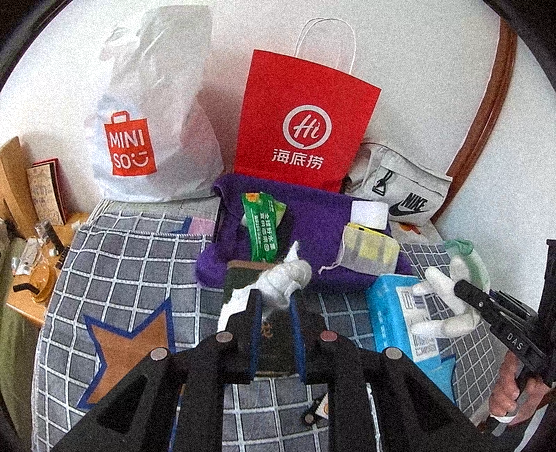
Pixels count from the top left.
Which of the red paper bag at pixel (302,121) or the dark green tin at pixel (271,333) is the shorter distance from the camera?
dark green tin
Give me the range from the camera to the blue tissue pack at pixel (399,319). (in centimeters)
23.3
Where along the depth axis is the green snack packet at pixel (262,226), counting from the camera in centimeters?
32.1
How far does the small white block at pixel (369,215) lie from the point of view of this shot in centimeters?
37.5
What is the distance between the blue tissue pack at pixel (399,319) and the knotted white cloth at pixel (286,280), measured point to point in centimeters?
20.9
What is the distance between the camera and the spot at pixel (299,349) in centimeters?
7.4
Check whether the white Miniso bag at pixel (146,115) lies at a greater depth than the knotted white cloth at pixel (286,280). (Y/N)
Y
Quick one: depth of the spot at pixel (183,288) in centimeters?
25.5
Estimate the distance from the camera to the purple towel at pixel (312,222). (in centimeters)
39.3
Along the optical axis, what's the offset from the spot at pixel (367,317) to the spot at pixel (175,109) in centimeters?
-8.2
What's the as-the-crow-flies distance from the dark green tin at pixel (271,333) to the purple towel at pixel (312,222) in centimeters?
25.0
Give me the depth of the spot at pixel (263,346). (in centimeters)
17.7
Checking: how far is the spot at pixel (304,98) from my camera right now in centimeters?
28.6
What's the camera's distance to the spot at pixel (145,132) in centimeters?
21.4
